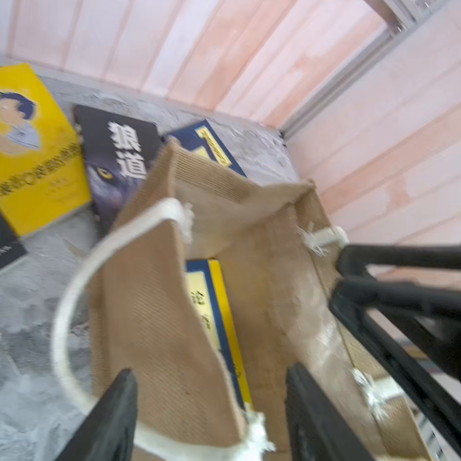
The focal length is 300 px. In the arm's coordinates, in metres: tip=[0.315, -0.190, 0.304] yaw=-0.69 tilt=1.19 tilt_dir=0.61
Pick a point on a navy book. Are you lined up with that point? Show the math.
Navy book: at (122, 142)
Spot straight below the gripper: (40, 423)
Error right in the image ≈ 0.006 m
Error up in the image ≈ 0.334 m
Image right, in the arm's axes = (cos(yaw), sin(yaw)) = (cos(-0.69), sin(-0.69)) = (0.771, -0.637)
Image up, in the arm's axes = (-sin(yaw), cos(yaw)) = (0.637, 0.771)
Move = error right * image right + error up * image up = 0.006 * (0.771, -0.637) + 0.334 * (0.637, 0.771) = (0.217, 0.254) m
New position = tip + move = (0.315, -0.190) + (0.217, 0.254) = (0.532, 0.064) m
Length of the move = sqrt(0.217^2 + 0.254^2) = 0.334 m
Lined up (within 0.02 m)? 0.334 >= 0.02, so no
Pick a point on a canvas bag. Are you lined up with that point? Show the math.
Canvas bag: at (299, 330)
Spot straight below the gripper: (40, 423)
Error right in the image ≈ 0.197 m
Error up in the image ≈ 0.073 m
Image right, in the arm's axes = (cos(yaw), sin(yaw)) = (cos(-0.69), sin(-0.69)) = (0.771, -0.637)
Image up, in the arm's axes = (-sin(yaw), cos(yaw)) = (0.637, 0.771)
Move = error right * image right + error up * image up = 0.197 * (0.771, -0.637) + 0.073 * (0.637, 0.771) = (0.198, -0.069) m
New position = tip + move = (0.315, -0.190) + (0.198, -0.069) = (0.513, -0.259) m
Length of the move = sqrt(0.198^2 + (-0.069)^2) = 0.210 m
Lined up (within 0.02 m)? 0.210 >= 0.02, so no
